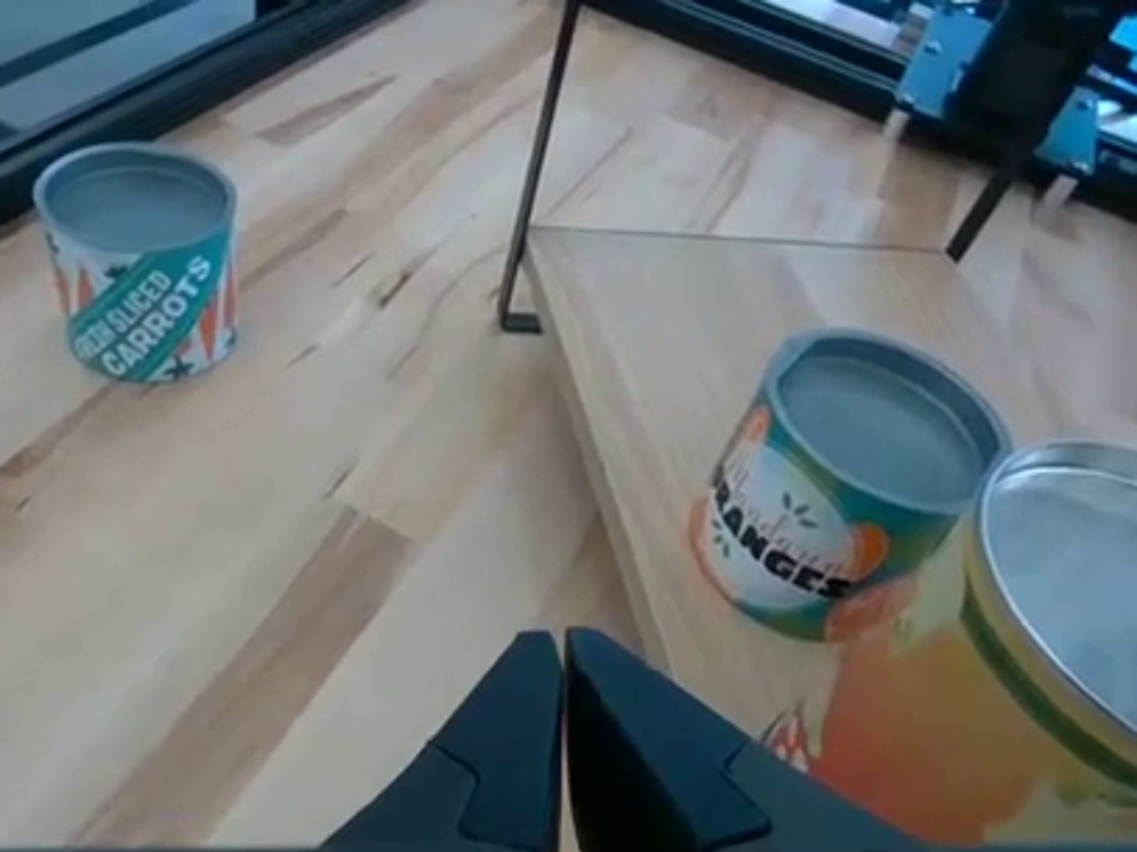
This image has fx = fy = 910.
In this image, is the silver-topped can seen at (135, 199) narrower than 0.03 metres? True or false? false
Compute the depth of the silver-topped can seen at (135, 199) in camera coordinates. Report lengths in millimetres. ~312 millimetres
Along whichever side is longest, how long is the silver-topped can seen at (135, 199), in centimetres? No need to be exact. ~8 centimetres
